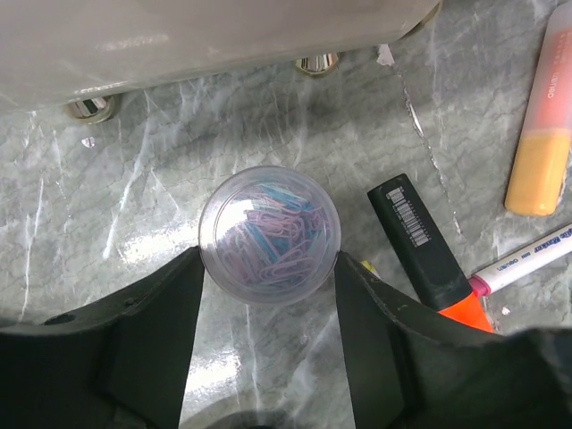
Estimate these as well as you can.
Euclidean distance the pot @ <269, 234> to the black highlighter @ <420, 246>:
3.5 in
Distance (the surface at <31, 88>, the surface at <416, 126>):
7.1 in
closest to lens, the pot @ <269, 234> or the surface at <215, 41>:
the surface at <215, 41>
depth of the black highlighter @ <420, 246>:
7.2 in
the surface at <292, 297> camera distance:
5.7 in
true distance the surface at <292, 297> to the surface at <446, 320>:
3.0 in
